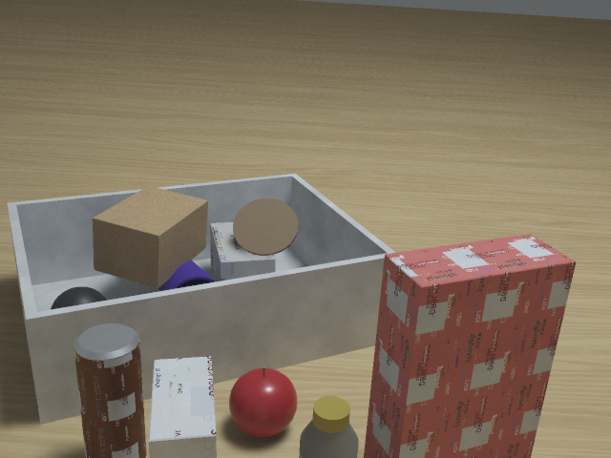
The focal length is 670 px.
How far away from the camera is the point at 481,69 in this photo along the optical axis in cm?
266.3

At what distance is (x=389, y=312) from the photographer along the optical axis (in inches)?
22.01

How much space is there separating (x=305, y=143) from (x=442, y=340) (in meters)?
1.10

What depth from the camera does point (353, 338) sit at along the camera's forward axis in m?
0.80

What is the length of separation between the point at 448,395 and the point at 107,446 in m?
0.30

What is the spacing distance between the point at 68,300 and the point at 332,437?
0.38 meters

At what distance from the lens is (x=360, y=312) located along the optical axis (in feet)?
2.59

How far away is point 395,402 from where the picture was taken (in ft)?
1.86

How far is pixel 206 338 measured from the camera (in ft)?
2.34

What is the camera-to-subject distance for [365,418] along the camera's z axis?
0.70 m

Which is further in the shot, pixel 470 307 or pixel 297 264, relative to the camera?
pixel 297 264

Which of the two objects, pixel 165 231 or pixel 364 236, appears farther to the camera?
pixel 364 236

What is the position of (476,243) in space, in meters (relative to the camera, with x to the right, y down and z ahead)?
(0.149, 0.013, 0.581)

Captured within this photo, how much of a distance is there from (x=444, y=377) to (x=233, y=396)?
0.21m

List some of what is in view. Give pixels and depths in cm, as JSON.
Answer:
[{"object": "box", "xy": [149, 236], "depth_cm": 76.9}, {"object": "can", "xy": [111, 391], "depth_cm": 56.7}, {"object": "coaster", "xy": [265, 226], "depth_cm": 88.3}]

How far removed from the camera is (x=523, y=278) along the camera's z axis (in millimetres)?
542

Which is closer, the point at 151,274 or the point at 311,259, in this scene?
the point at 151,274

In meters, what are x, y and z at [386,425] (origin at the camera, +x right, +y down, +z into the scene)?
(0.071, 0.172, 0.588)
